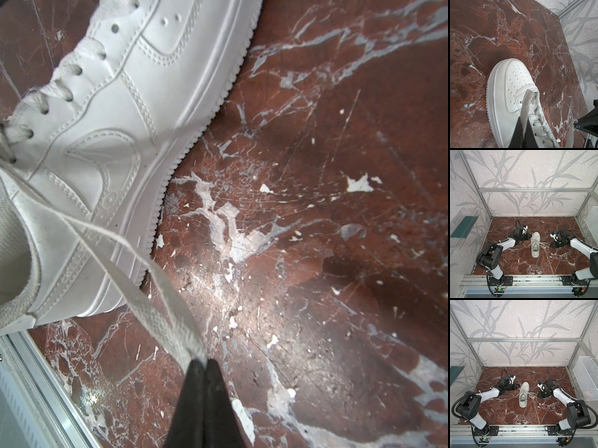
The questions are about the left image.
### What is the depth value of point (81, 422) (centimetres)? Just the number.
26.4

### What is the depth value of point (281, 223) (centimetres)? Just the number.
15.8

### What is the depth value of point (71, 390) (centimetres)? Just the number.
27.2

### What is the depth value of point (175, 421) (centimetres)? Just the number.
6.4

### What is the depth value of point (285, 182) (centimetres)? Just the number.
15.7

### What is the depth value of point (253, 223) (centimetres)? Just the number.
16.7

